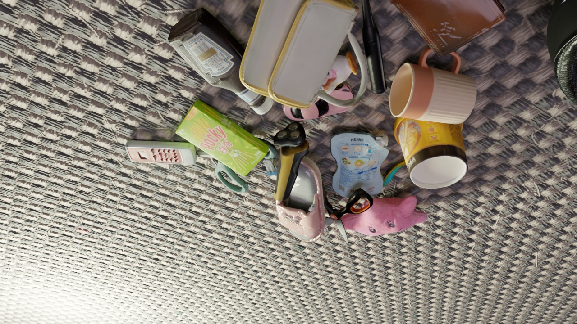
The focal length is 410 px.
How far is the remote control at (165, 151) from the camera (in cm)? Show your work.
Opposite edges: (126, 150), (196, 153)
Actual span parallel to the image plane ≈ 14.1 cm
Span in pixels = √((196 - 126)² + (153 - 150)²) = 70 px
Distance = focal length · actual span / span in pixels = 410 · 14.1 / 70 = 82.6 cm
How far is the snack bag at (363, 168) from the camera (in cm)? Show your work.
Opposite edges: (347, 132), (347, 197)
Actual span parallel to the image plane ≈ 13.1 cm
Span in pixels = 197 - 132 = 65 px
Distance = focal length · actual span / span in pixels = 410 · 13.1 / 65 = 82.6 cm
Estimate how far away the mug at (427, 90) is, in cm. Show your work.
Opposite edges: (390, 89), (476, 89)
Actual span parallel to the image plane ≈ 13.4 cm
Span in pixels = 476 - 390 = 86 px
Distance = focal length · actual span / span in pixels = 410 · 13.4 / 86 = 63.9 cm
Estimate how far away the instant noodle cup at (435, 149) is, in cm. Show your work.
Opposite edges: (395, 139), (463, 139)
Actual span parallel to the image plane ≈ 11.8 cm
Span in pixels = 463 - 395 = 68 px
Distance = focal length · actual span / span in pixels = 410 · 11.8 / 68 = 71.1 cm
